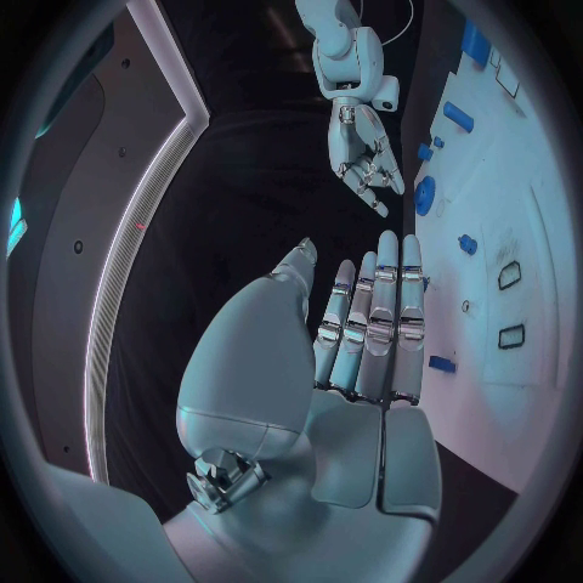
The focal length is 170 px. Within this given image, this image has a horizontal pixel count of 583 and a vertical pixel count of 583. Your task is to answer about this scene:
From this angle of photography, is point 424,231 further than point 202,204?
No

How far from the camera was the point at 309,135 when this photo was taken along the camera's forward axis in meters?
0.736

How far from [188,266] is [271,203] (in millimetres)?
476

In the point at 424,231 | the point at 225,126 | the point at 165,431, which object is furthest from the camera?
the point at 225,126

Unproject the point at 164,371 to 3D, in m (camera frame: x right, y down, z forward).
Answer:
(-0.661, 0.318, 0.645)

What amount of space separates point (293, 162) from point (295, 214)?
256mm

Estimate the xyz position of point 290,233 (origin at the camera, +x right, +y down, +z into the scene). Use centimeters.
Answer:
(-1.8, -19.1, 65.9)

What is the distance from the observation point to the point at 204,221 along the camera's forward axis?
756 mm

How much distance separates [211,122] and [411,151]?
145.5cm

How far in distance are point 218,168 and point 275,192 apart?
1.471 ft

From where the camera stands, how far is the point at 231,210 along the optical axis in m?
0.734

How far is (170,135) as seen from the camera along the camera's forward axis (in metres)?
0.806

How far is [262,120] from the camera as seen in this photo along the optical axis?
83.0 centimetres

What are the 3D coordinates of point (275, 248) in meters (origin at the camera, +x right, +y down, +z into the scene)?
(-0.082, -0.143, 0.660)

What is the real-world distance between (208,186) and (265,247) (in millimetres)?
529

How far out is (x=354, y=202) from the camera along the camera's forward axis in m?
0.632

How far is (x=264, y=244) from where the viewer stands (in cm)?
67.0

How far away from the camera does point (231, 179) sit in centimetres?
77.8

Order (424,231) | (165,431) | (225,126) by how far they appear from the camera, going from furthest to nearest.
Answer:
1. (225,126)
2. (165,431)
3. (424,231)

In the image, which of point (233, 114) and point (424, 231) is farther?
point (233, 114)

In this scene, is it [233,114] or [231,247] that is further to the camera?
[233,114]

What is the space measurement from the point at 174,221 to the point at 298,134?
829mm

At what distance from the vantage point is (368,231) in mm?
602
